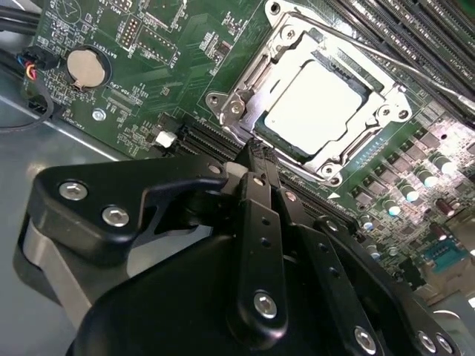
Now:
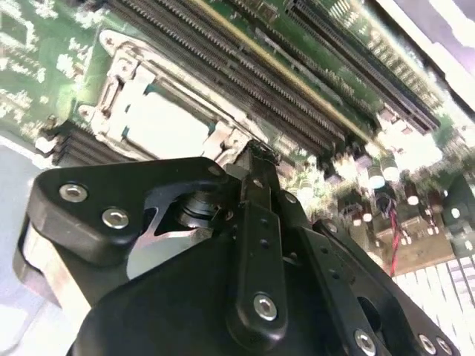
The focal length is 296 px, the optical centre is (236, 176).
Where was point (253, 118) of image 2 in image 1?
[405, 86]
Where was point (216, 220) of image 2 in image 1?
moved
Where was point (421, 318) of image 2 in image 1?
on the gripper
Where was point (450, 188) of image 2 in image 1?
out of view
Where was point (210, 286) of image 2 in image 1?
on the gripper
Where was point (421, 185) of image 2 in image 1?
out of view
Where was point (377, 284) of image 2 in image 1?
on the gripper
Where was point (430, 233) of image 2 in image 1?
out of view
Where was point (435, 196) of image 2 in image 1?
out of view
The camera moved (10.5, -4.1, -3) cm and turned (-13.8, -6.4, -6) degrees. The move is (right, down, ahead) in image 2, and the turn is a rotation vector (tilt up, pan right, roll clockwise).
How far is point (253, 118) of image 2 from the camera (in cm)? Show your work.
Same point in image 1: (405, 86)
Lens distortion: small
Without the rotation = (405, 86) rotated by (13.8, 6.4, 6) degrees = (489, 13)
Parallax in x = 489 - 253 = 236 px
Pixels from centre = 489 - 236 = 253 px
Depth = (focal length · move right - pixels from centre · move ahead) / parallax = (296 · 10.5 - 253 · (-3)) / 236 = (3108 - (-759)) / 236 = 3867 / 236 = 16.4 cm
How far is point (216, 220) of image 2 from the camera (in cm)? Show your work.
Same point in image 1: it moved, so can't triangulate
Depth ≈ 11.1 cm
